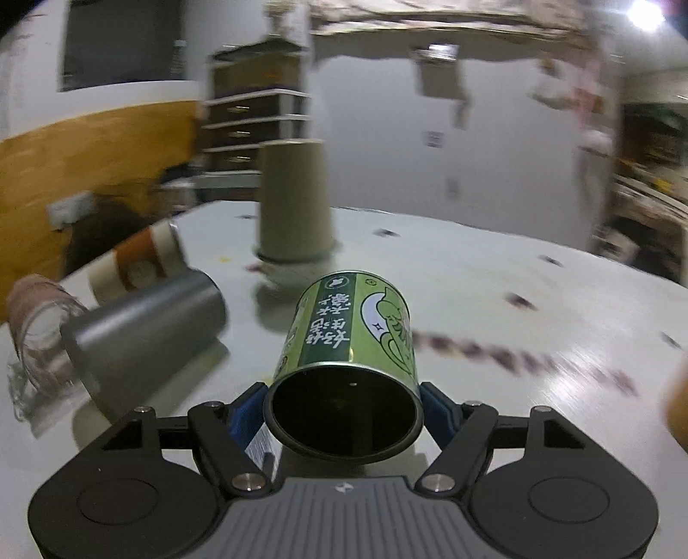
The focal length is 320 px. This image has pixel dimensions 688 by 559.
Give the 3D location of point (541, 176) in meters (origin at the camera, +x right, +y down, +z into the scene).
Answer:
(0.670, -0.463, 0.860)

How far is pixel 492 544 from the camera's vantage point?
0.043 metres

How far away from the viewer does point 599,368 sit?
212mm

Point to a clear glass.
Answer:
(37, 318)

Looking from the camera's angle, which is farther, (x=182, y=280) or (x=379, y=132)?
(x=379, y=132)

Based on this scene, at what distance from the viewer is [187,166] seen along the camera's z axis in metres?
1.141

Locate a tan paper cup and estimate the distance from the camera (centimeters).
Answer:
[295, 202], 25.5 centimeters

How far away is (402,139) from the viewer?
3.200ft

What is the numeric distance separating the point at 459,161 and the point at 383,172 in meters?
0.273

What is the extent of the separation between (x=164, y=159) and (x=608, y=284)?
142.2 cm

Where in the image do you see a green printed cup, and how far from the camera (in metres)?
(351,331), 0.123 metres

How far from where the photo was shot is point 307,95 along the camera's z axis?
3.165 ft

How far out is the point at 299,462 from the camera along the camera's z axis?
0.159 meters

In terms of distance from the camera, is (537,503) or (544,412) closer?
(537,503)

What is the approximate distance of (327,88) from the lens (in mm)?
948

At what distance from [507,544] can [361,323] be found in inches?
3.83

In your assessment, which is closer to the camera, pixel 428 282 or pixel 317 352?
pixel 317 352

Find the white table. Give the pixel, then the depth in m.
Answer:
[495, 310], 0.290 m

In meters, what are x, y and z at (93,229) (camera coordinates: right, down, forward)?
(-0.714, -0.242, 0.693)

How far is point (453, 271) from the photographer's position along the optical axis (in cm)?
35.7

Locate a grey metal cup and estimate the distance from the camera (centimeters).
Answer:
(146, 333), 16.5 centimeters

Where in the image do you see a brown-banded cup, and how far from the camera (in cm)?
(138, 265), 25.0 cm

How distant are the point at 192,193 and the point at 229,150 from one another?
20.2 centimetres
